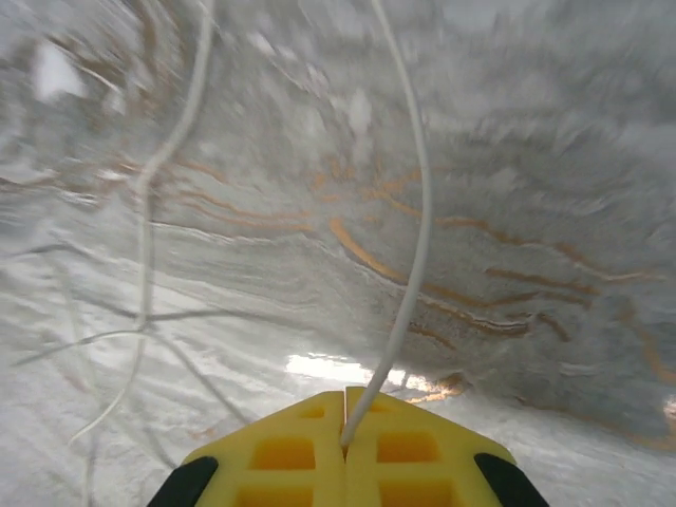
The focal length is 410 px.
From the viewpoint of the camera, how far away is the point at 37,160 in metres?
0.142

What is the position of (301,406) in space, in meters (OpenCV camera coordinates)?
(-0.008, 0.030, 0.082)

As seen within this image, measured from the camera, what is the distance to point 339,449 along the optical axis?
0.216 feet

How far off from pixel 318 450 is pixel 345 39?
0.282ft

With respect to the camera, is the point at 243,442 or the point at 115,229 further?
the point at 115,229

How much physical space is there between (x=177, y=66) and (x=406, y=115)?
0.066 metres

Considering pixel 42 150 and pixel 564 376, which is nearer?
pixel 564 376

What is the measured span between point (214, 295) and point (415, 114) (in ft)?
0.253

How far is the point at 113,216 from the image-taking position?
134 mm

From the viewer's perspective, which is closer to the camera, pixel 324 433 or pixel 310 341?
pixel 324 433

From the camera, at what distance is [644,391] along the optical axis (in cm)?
8.6

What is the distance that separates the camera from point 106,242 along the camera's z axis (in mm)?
138

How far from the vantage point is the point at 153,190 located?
125 mm

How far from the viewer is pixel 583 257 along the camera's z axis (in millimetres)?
85

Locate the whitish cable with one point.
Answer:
[426, 223]

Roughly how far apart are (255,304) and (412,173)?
5.8cm

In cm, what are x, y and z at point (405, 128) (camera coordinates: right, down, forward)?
(1.5, -2.9, 9.4)

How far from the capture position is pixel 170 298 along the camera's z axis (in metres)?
0.132
